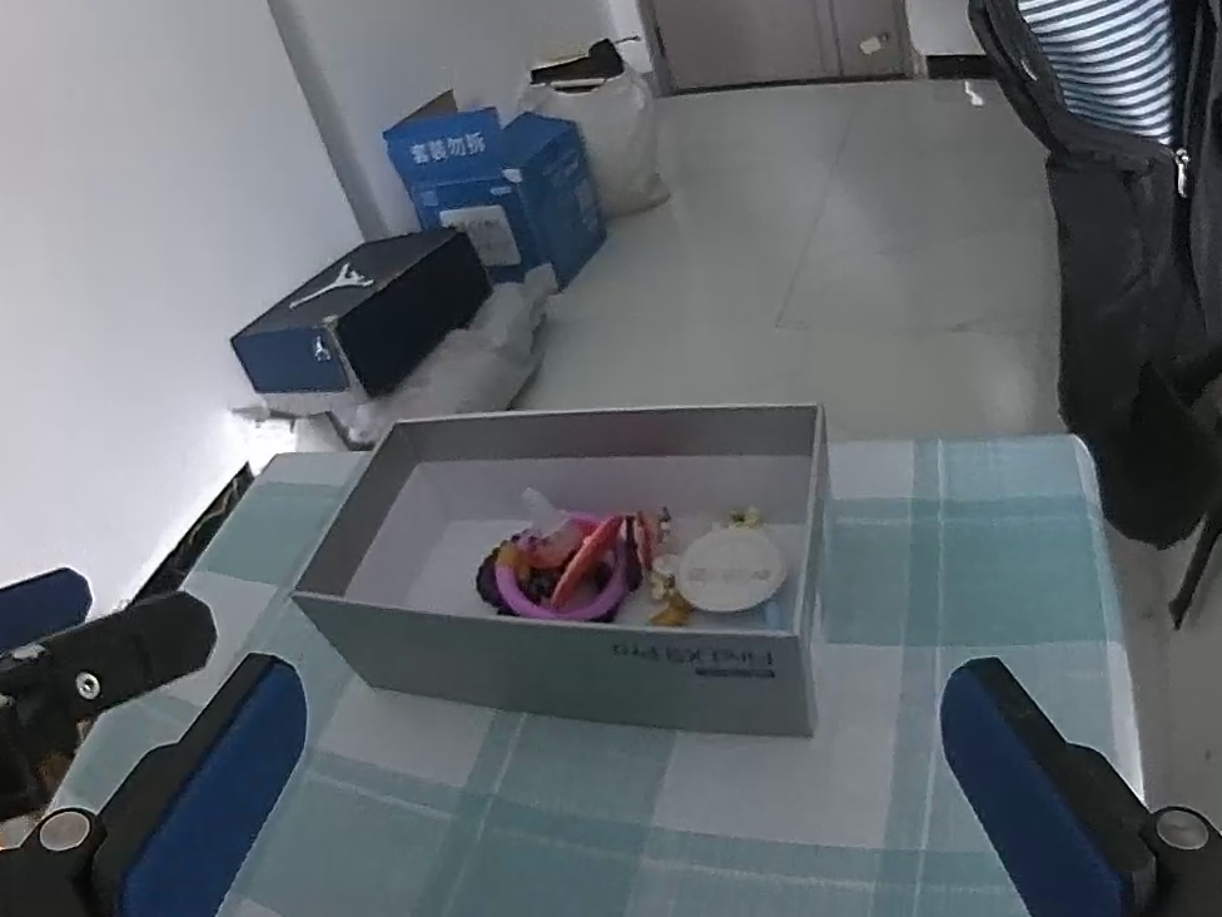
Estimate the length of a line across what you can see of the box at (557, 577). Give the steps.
True span ≈ 11.5 cm
Opposite edges: (551, 713), (566, 414)
Span in the image = √((566 - 551)² + (713 - 414)²) = 299 px
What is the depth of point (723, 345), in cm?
120.3
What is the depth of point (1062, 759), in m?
0.07
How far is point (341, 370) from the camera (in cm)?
102.2
